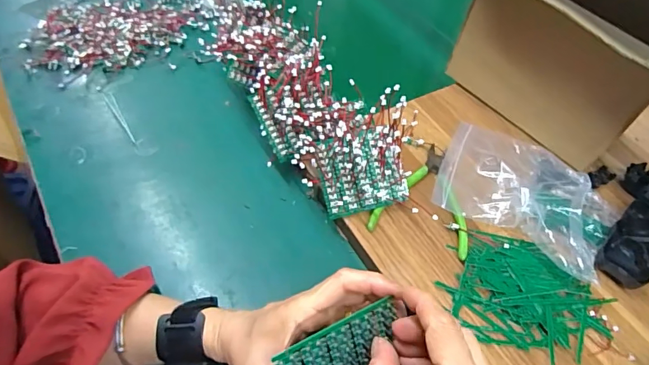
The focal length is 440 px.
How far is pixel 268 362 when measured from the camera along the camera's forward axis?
0.949 feet

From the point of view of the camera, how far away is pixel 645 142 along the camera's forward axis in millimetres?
576

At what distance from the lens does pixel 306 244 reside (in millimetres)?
468

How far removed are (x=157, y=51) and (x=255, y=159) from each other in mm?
248

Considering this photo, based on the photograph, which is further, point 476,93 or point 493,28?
point 476,93

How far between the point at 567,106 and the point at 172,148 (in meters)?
0.470

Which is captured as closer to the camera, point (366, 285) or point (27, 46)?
point (366, 285)

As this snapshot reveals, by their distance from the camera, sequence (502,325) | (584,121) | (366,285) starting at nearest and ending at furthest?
(366,285), (502,325), (584,121)

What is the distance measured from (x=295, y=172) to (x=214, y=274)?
0.151 metres

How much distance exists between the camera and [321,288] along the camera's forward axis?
0.299m

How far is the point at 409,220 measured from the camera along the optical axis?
0.470 meters

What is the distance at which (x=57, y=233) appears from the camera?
46.4 cm

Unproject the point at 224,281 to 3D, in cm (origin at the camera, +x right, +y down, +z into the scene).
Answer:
(-10.0, 9.9, 44.8)

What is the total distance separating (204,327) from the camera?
34.2 centimetres

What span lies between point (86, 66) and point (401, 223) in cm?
47.6

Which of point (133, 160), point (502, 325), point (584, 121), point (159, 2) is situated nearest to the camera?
point (502, 325)

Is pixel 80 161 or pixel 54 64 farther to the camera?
pixel 54 64

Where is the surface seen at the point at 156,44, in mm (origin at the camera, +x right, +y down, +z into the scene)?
(-242, -201, 649)

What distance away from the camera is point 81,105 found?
0.576 meters

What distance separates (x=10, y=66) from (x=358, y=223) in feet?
1.698

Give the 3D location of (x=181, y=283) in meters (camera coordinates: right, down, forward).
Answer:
(-0.141, 0.100, 0.445)

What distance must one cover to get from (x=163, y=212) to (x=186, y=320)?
178mm

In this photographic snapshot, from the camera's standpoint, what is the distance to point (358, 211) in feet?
1.520
